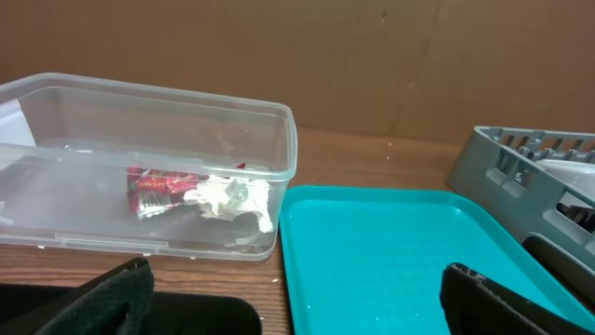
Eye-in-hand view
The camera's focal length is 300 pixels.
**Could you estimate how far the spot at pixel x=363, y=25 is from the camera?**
21.0 in

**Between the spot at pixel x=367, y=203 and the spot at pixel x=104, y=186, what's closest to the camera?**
The spot at pixel x=104, y=186

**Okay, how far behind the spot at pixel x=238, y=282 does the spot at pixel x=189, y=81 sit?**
10.8 in

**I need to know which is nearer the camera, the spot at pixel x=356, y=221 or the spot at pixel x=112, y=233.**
The spot at pixel x=112, y=233

